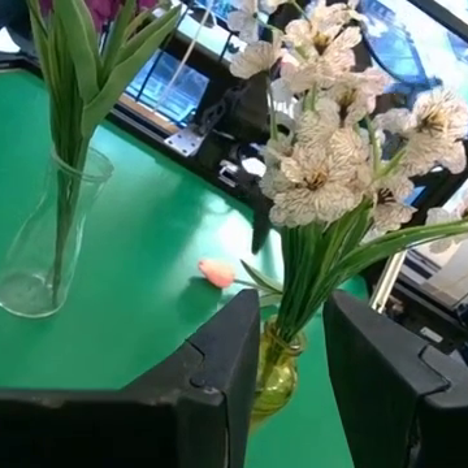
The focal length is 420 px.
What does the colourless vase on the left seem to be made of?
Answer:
Clear glass or plastic
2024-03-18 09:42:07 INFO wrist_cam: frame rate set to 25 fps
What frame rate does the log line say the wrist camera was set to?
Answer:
The log line says it was set to 25 fps.
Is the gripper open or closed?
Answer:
The gripper is open.
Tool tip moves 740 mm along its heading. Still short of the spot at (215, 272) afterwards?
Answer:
No
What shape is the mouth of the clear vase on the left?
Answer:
The mouth of the vase is round.
